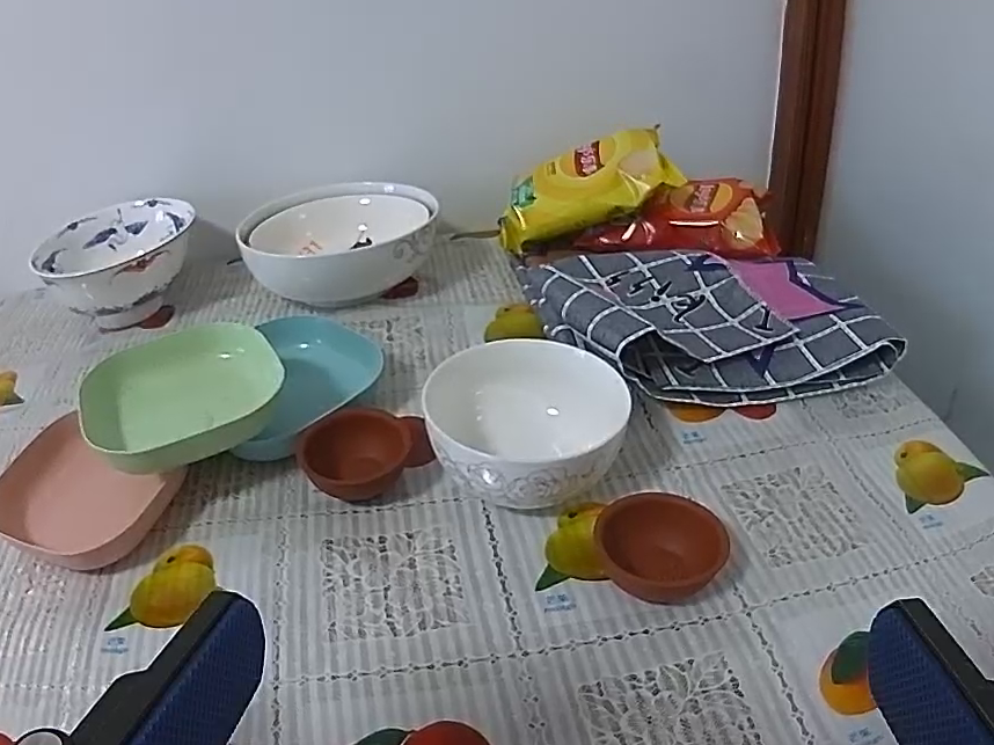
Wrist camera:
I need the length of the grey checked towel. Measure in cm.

28.6 centimetres

